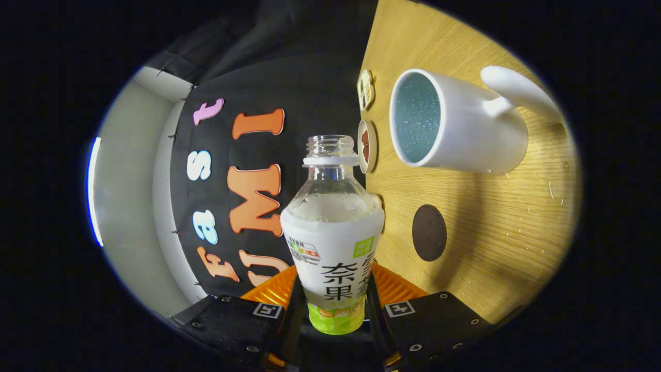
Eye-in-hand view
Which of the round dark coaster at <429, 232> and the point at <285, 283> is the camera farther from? Probably the round dark coaster at <429, 232>.
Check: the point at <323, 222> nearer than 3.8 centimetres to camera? no
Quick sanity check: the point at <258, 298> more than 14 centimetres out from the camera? no
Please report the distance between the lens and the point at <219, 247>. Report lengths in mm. About 768 millimetres from the camera.
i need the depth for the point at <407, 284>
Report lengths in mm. It's roughly 94 millimetres from the lens.
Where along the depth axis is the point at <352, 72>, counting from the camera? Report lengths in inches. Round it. Estimated at 26 inches.
